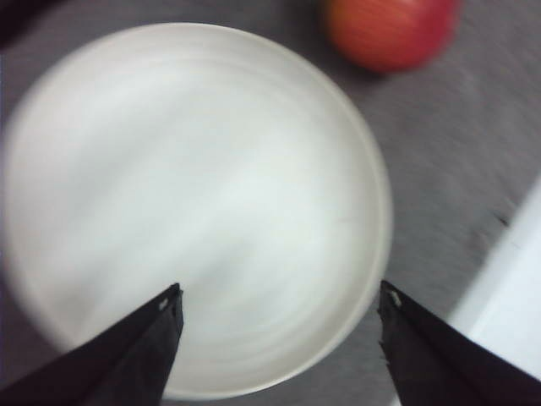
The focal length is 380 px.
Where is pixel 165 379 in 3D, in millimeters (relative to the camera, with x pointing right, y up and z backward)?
(-33, -50, -109)

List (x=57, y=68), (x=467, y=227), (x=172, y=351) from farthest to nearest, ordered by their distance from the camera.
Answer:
(x=467, y=227) > (x=57, y=68) > (x=172, y=351)

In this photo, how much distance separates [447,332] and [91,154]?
21.0 centimetres

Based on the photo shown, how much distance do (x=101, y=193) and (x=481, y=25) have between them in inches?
11.44

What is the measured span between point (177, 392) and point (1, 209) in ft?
0.458

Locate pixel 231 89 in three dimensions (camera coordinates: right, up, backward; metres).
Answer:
(-0.032, 0.073, -0.248)

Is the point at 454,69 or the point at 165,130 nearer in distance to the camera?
the point at 165,130

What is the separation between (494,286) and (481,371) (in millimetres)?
199

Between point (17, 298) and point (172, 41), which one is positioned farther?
point (172, 41)

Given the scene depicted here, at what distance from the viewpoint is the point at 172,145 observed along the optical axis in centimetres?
23.5

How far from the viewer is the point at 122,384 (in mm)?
85

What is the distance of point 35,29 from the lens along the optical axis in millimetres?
235

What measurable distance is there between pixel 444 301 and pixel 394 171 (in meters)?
0.088

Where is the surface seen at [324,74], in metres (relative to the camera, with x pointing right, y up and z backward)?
(0.029, 0.087, -0.261)

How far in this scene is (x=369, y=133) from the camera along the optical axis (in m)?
0.258

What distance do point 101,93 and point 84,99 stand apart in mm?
10

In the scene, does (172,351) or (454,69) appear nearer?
(172,351)

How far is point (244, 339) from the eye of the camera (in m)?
0.218

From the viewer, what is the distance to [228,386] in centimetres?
20.4

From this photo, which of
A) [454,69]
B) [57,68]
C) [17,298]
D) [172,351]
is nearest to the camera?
[172,351]

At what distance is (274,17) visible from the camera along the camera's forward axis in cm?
26.3

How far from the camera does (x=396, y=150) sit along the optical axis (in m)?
0.258

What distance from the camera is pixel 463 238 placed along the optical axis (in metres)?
0.254
